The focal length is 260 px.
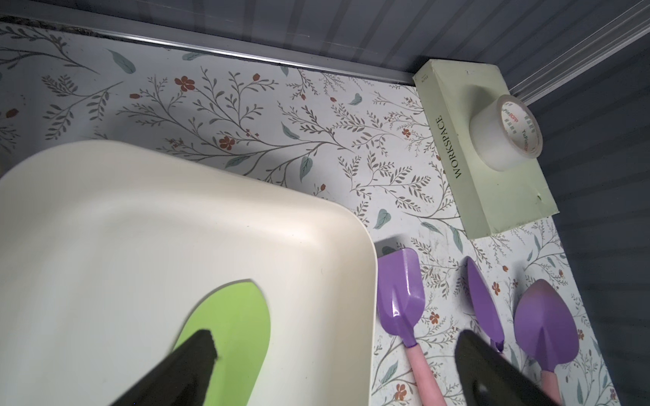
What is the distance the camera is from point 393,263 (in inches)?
11.90

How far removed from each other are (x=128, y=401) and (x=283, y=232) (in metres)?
0.219

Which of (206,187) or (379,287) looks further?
(379,287)

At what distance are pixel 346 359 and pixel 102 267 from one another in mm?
221

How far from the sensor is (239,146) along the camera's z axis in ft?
0.950

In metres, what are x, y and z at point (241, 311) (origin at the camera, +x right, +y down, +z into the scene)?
(-0.078, 0.096, 0.246)

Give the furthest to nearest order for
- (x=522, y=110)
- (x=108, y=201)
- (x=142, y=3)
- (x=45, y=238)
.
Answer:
(x=522, y=110), (x=142, y=3), (x=108, y=201), (x=45, y=238)

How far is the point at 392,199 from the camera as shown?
13.79 inches

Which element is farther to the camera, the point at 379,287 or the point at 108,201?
the point at 379,287

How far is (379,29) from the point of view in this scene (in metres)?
0.365

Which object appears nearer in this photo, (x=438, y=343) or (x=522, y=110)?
(x=438, y=343)

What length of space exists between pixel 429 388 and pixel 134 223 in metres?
0.333

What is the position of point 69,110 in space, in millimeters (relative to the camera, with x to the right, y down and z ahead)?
(-233, -80, 239)

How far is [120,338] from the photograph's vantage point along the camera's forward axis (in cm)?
21.2

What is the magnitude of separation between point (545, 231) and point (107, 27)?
70.4 cm

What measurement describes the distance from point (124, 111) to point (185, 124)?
0.053m

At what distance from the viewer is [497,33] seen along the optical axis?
1.314ft

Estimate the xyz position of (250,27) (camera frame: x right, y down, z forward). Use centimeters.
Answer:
(-9.7, -21.7, 33.4)

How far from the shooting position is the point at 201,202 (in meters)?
0.250

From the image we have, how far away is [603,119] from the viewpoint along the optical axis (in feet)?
1.471

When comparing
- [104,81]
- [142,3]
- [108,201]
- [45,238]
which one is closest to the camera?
[45,238]

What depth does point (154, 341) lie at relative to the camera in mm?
219

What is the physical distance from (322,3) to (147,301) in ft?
1.173
